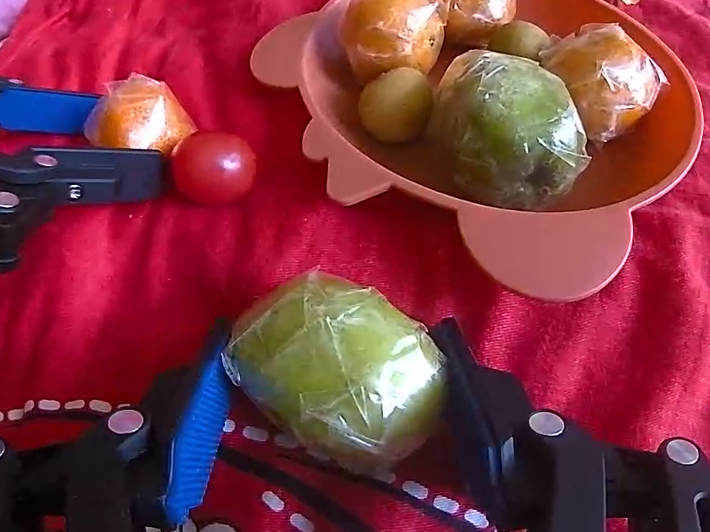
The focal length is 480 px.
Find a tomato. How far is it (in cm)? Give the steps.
Pixel: (213, 168)
Endpoints: (169, 168), (257, 168)
Size in pixels = 257 − 169 = 88 px
Actual size ≈ 3.0 cm
Depth = focal length × actual size / size in pixels = 480 × 3.0 / 88 = 16.4 cm
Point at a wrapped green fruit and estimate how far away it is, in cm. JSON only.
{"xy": [341, 378], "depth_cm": 8.9}
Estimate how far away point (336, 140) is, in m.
0.147
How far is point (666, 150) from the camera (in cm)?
12.5
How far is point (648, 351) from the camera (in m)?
0.104
